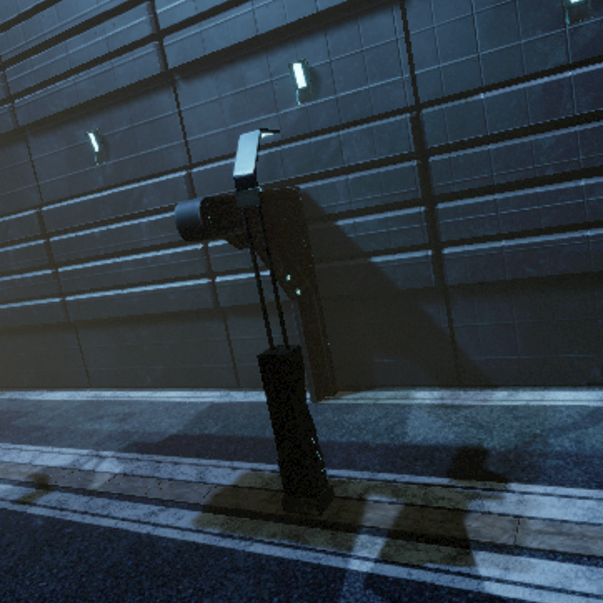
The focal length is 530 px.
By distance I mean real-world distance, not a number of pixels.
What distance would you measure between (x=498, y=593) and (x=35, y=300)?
16.5m

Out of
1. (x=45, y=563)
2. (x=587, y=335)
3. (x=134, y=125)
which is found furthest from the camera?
(x=134, y=125)

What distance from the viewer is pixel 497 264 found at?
10.4 metres

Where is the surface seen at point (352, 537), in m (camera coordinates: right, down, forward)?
(0.71, 3.19, 7.32)

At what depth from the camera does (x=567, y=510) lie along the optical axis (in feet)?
22.7

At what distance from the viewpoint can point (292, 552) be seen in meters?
7.23

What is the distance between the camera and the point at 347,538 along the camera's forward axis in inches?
287

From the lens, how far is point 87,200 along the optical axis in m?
15.4

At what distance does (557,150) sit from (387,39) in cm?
403

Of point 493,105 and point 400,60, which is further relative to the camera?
point 400,60

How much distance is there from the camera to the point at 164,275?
48.2 ft

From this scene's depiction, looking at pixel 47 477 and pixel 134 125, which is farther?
pixel 134 125

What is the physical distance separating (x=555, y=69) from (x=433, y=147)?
2517 mm

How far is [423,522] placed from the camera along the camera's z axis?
724 cm

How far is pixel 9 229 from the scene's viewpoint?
17.4 metres

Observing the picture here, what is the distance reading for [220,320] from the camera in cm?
1440

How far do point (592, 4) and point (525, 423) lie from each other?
7346mm

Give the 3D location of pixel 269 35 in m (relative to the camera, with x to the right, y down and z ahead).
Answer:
(-0.69, -5.88, 11.63)

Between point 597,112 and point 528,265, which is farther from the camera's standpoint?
point 528,265

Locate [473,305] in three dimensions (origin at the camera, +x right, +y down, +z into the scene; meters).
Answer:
(3.63, 0.07, 11.04)

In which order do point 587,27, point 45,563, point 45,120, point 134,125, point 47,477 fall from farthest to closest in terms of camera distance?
point 45,120, point 134,125, point 47,477, point 587,27, point 45,563

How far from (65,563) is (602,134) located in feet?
36.3

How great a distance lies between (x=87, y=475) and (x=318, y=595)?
6.44 metres
